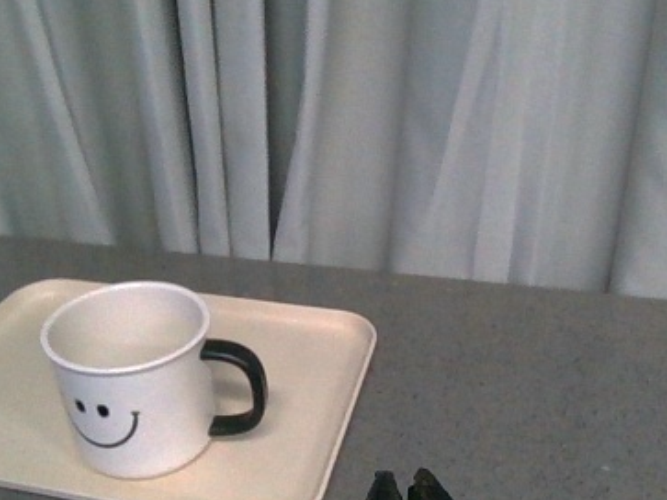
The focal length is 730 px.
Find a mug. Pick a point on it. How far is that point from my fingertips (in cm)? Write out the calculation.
Where the fingertips would meet: pixel (403, 493), depth ≈ 10.0 cm
Mug: pixel (127, 346), depth ≈ 46.5 cm
Forward = object depth − fingertip depth = 46.5 − 10.0 = 36.5 cm
Right of the fingertips ≈ -14.7 cm
Down from the fingertips ≈ -1.1 cm
Distance = √(forward² + right² + down²) = √(36.5² + (-14.7)² + (-1.1)²) = 39.4 cm
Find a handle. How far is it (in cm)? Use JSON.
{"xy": [221, 352], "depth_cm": 41.2}
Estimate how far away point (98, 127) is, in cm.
66.3
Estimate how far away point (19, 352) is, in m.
0.556
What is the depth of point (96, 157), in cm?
67.4
